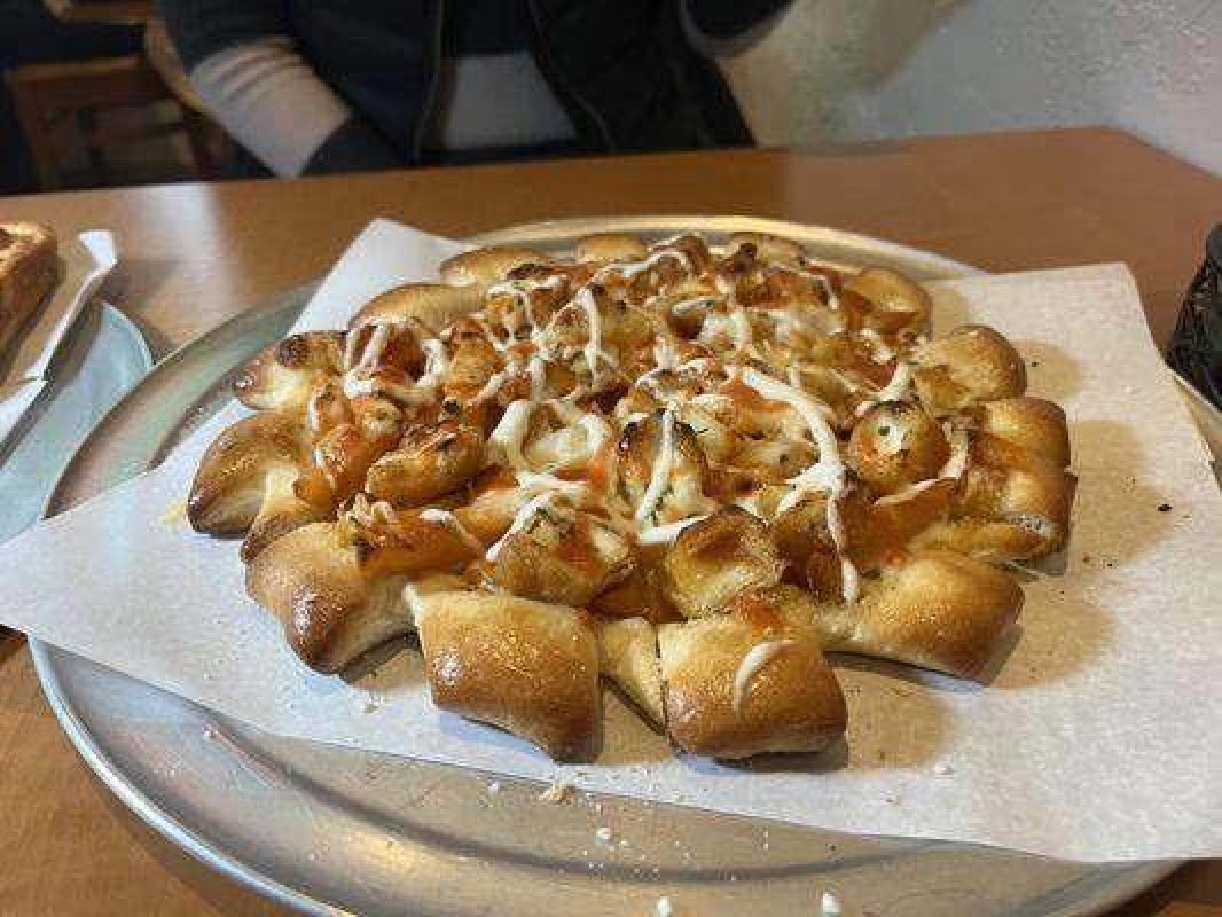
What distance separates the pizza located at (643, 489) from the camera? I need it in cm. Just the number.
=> 62.2
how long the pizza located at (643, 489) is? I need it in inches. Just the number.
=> 12.6
